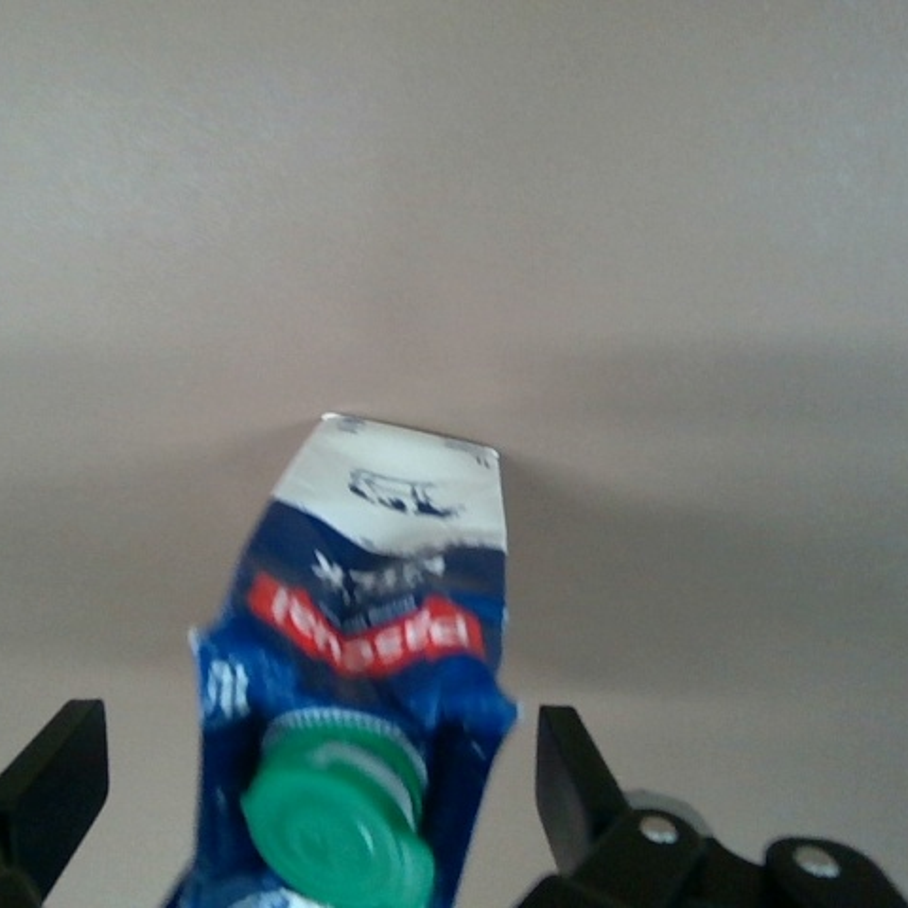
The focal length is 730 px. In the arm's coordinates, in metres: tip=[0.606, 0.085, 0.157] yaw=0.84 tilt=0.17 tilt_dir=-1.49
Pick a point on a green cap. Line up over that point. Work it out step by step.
Green cap: pixel (335, 833)
Where the gripper would land: (329, 723)
Gap right in the picture ~ 0.009 m
Gap up in the picture ~ 0.011 m (measured in the arm's xy plane; from this camera angle, the point appears below the landing spot)
Picture right, in the arm's axes = (cos(yaw), sin(yaw)) = (cos(0.84), sin(0.84)) = (0.667, 0.745)
Picture up, in the arm's axes = (-sin(yaw), cos(yaw)) = (-0.745, 0.667)
Move = gap right * picture right + gap up * picture up = 0.009 * (0.667, 0.745) + 0.011 * (-0.745, 0.667) = (-0.002, 0.014) m
Target = tip + move = (0.606, 0.085) + (-0.002, 0.014) = (0.604, 0.099) m
Distance to move = sqrt((-0.002)**2 + 0.014**2) = 0.014 m
Lined up already (within 0.02 m)? 0.014 < 0.02, so yes
